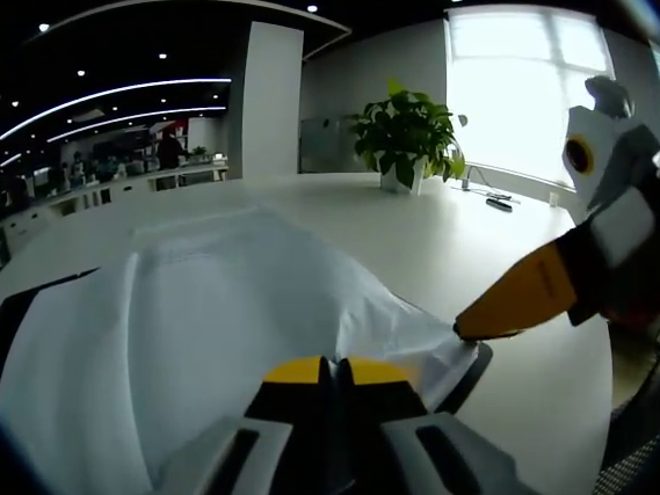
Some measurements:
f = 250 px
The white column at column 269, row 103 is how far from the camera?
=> approx. 2409mm
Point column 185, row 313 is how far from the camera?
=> approx. 144mm
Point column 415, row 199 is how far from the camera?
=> approx. 622mm
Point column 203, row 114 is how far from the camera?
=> approx. 5116mm
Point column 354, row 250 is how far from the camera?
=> approx. 286mm
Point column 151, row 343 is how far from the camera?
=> approx. 114mm
